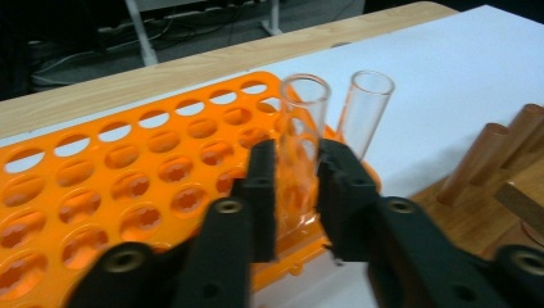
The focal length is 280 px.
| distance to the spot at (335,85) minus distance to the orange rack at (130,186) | 14.2 centimeters |
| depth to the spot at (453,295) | 4.7 centimeters |
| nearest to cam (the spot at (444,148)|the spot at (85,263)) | the spot at (85,263) |
